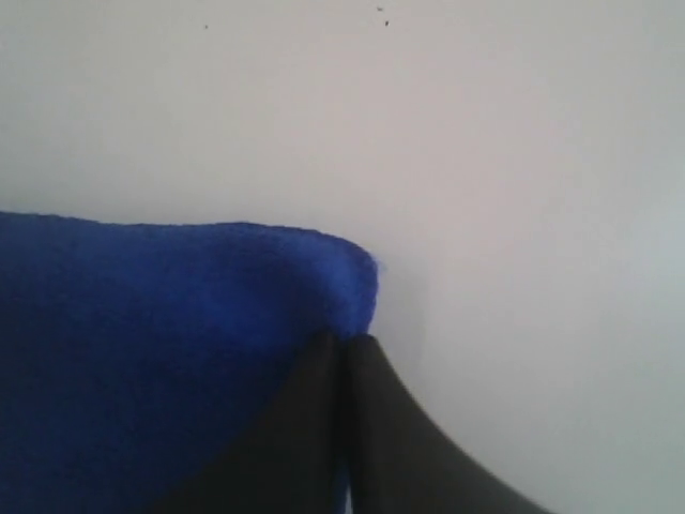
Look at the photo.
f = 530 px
(1) What depth would a depth sensor at the camera report for the spot at pixel [539, 390]?
Options: 142 mm | 234 mm | 386 mm
Solution: 142 mm
(2) Check: the spot at pixel [478, 174] nearer than 200 mm to camera?
Options: Yes | No
Solution: Yes
(3) Estimate, in the real 3D scene, the distance from the spot at pixel [478, 174] to the spot at pixel [280, 103].
Options: 68 mm | 41 mm
Solution: 68 mm
(4) What distance separates the spot at pixel [117, 145] from the camera?
Options: 168 mm | 115 mm
Solution: 168 mm
